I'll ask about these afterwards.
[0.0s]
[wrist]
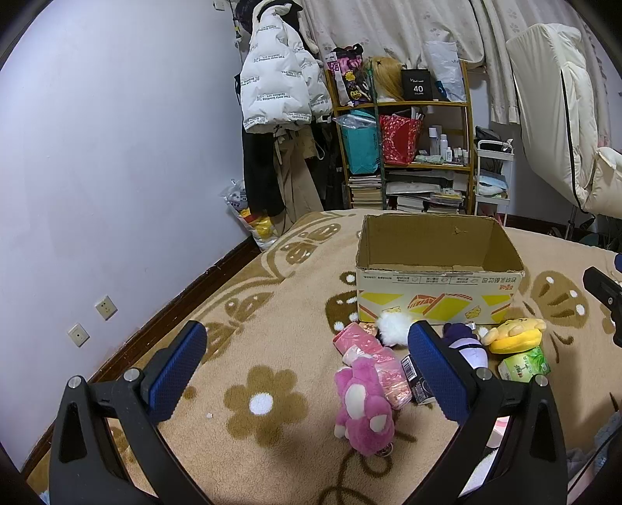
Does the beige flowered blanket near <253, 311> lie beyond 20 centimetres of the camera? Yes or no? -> Yes.
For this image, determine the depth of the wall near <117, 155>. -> 74.6 centimetres.
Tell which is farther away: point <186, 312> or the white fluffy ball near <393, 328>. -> Point <186, 312>.
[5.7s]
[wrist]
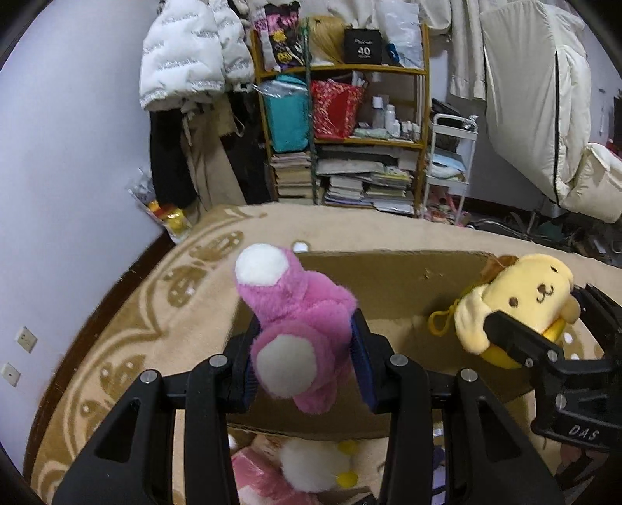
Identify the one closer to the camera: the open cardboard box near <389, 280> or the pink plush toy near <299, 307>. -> The pink plush toy.
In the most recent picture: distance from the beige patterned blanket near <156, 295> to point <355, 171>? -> 91.7 centimetres.
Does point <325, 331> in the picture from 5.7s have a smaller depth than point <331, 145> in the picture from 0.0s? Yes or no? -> Yes.
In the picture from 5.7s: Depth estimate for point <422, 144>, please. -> 83.8 centimetres.
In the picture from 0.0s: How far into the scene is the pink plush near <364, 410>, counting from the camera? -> 19.9 centimetres.
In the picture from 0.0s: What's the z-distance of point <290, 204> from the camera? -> 131.6 centimetres.
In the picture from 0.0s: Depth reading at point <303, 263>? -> 50.5 centimetres.
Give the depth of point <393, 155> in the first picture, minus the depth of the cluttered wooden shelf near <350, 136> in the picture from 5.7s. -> 15.7 centimetres.
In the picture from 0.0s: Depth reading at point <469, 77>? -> 81.9 centimetres.
